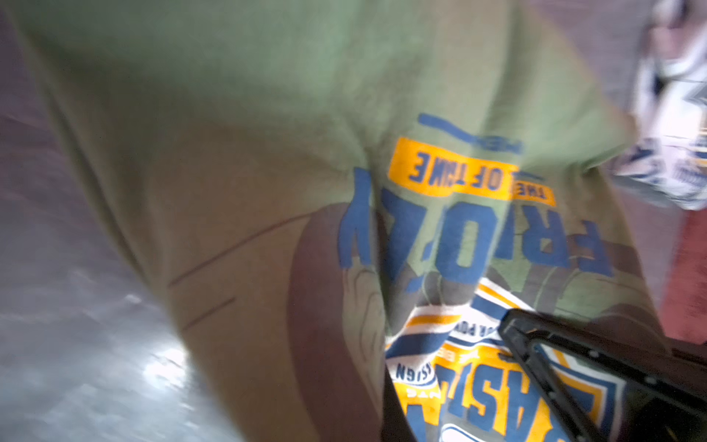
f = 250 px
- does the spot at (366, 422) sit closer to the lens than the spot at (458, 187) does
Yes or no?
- Yes
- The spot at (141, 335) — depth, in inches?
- It's about 3.9 in away.
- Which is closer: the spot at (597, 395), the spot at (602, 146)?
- The spot at (597, 395) is in front.
